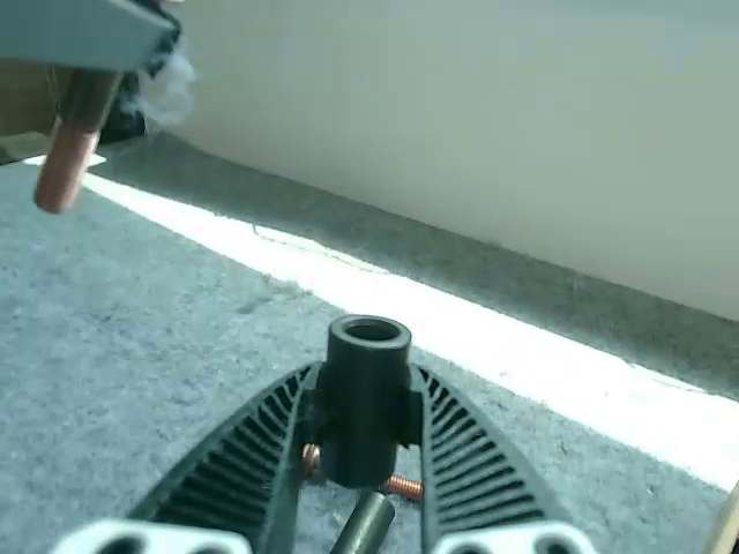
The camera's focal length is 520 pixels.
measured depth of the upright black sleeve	10.8cm
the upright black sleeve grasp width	2.0cm
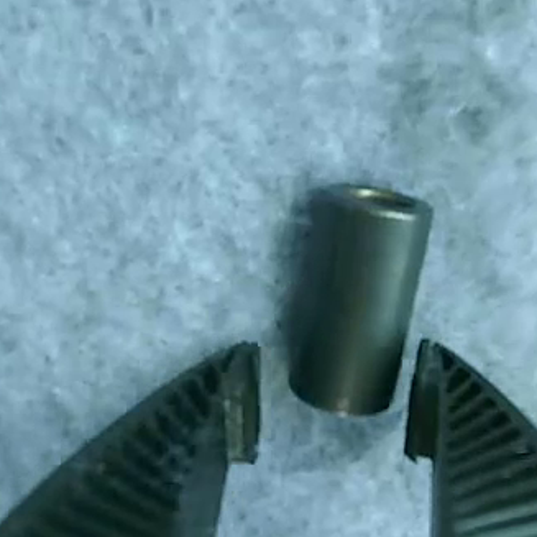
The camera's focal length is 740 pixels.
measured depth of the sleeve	11.4cm
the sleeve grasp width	2.1cm
